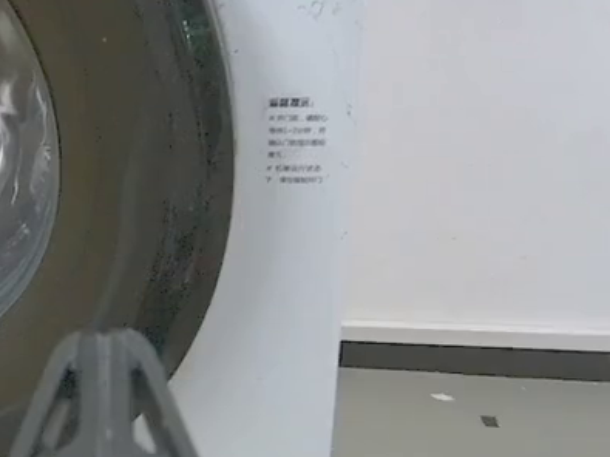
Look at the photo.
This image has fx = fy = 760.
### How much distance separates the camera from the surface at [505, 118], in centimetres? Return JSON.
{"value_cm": 93.6}

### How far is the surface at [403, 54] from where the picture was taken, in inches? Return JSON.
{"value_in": 35.7}

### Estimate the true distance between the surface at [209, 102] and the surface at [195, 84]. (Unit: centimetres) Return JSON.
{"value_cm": 1.1}

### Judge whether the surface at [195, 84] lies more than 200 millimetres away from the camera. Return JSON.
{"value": true}

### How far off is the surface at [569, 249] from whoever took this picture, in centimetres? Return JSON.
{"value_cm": 99.6}

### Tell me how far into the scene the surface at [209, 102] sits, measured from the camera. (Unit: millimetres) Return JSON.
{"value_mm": 359}

